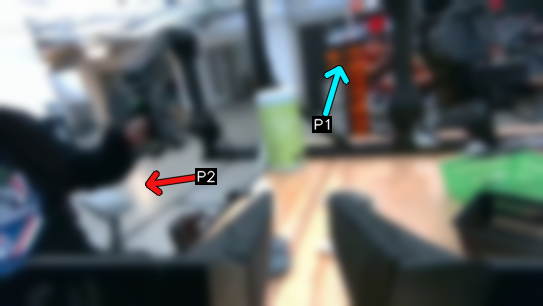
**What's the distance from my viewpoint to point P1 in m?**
2.54 meters or so.

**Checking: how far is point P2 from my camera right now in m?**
Roughly 3.22 meters.

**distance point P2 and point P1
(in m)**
2.48 meters

